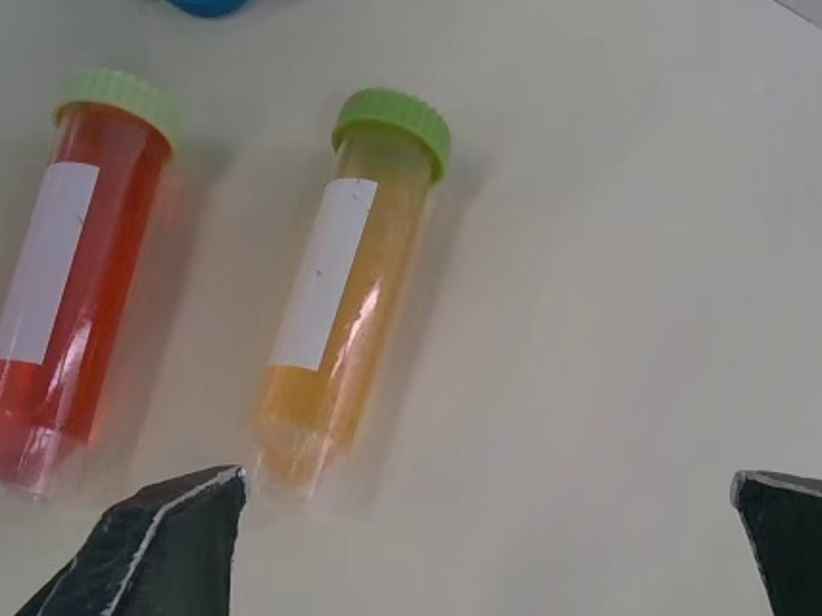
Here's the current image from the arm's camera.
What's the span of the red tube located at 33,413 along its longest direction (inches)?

The object referred to as the red tube located at 33,413 is roughly 4 in long.

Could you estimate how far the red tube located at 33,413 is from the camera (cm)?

Relative to the camera, the red tube located at 33,413 sits at a depth of 20 cm.

